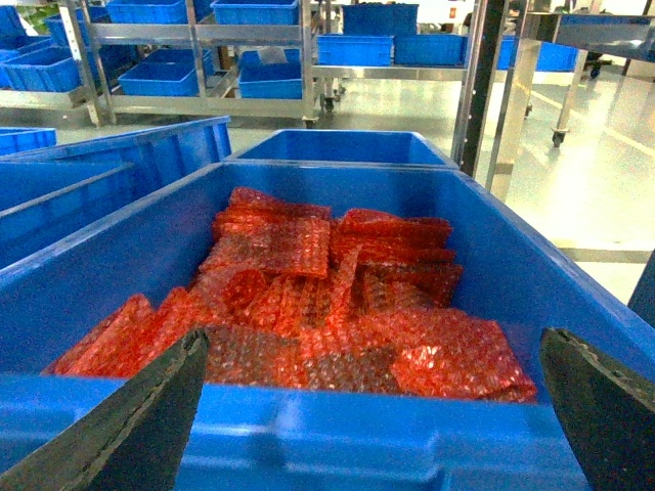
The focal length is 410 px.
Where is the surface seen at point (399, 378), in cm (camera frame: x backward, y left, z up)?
(-26.9, -4.4, -8.2)

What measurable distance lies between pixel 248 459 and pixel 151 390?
2.98 inches

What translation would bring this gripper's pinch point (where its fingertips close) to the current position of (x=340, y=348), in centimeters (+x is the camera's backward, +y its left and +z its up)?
(-19.5, 0.4, -4.5)

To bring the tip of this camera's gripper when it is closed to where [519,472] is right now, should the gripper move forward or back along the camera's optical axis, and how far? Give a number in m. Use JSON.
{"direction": "forward", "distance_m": 0.035}

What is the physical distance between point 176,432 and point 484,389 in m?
0.218

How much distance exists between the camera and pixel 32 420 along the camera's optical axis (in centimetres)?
14.6

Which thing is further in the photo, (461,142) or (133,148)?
(461,142)

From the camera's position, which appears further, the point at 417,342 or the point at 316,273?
the point at 316,273

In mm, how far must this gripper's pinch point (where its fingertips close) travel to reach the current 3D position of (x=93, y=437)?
59

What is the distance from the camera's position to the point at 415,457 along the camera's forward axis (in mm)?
133

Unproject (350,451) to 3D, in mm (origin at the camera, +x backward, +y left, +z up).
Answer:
(-133, -6, -64)

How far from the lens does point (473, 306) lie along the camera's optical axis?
422 mm

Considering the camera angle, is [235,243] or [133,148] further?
[133,148]

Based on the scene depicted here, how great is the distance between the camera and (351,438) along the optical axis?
13.2 centimetres

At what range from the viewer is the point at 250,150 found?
72.3 cm

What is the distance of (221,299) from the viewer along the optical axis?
0.363 metres

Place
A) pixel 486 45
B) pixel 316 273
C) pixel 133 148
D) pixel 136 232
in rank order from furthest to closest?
pixel 486 45 → pixel 133 148 → pixel 316 273 → pixel 136 232

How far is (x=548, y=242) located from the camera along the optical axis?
11.91 inches

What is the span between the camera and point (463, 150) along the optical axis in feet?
2.759

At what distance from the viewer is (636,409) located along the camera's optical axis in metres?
0.074

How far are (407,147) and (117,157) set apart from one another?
652 mm

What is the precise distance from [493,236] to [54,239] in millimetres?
441

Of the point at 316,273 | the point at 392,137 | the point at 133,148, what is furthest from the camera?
the point at 392,137

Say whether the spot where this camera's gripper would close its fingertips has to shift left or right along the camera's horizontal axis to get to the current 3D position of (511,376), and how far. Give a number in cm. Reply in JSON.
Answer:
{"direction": "right", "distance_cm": 10.6}

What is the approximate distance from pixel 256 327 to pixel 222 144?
2.446 feet

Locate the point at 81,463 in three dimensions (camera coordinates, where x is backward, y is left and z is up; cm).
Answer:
(-6.1, 3.8, -3.1)

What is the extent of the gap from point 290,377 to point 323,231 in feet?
0.799
